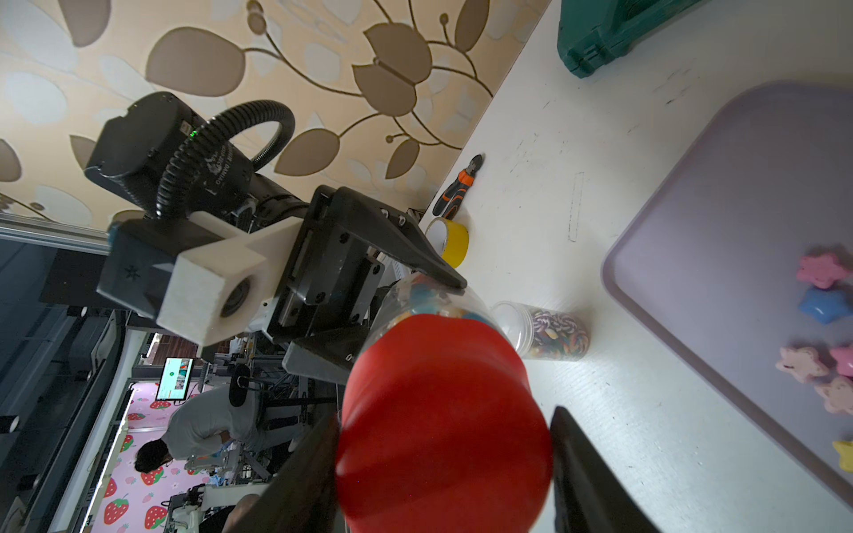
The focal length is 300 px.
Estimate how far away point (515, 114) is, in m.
0.526
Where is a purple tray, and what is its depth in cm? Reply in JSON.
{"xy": [751, 204], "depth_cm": 25.4}
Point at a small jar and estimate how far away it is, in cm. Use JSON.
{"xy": [546, 334], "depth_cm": 30.8}
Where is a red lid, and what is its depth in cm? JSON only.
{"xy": [445, 443], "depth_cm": 8.0}
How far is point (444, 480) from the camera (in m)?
0.080
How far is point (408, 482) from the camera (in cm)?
7.9
